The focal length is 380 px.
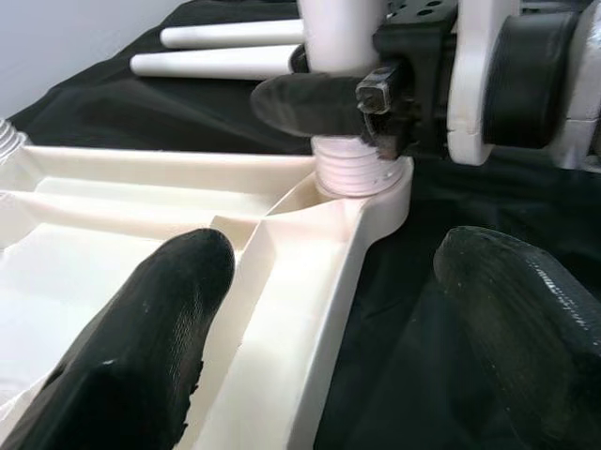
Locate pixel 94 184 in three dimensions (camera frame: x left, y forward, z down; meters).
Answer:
(0.164, 0.306, -0.030)

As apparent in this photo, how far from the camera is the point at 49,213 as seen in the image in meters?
0.289

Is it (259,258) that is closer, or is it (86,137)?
(259,258)

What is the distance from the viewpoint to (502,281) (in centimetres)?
7.2

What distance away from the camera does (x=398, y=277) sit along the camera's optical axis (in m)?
0.197

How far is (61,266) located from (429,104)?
0.251 meters

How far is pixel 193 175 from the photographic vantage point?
26.5 cm

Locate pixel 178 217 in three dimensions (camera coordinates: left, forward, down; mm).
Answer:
(78, 248, -3)

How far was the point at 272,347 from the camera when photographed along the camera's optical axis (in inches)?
7.12

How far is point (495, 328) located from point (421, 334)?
10.4cm

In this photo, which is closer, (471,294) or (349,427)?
(471,294)

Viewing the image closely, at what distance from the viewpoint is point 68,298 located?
0.234m

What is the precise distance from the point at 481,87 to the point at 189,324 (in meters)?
0.110

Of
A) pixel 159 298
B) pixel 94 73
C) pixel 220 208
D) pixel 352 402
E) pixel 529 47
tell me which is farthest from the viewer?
pixel 94 73

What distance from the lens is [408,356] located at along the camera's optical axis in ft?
0.549

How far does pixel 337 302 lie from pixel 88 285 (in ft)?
0.528

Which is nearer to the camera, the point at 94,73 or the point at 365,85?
the point at 365,85

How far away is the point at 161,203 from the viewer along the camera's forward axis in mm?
269

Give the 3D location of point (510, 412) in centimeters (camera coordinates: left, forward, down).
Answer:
(-4.0, 7.2, 3.6)

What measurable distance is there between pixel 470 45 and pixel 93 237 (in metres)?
0.258

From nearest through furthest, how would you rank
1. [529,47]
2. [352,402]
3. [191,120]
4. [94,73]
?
1. [529,47]
2. [352,402]
3. [191,120]
4. [94,73]

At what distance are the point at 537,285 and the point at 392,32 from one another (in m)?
0.098

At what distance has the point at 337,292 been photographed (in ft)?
0.582
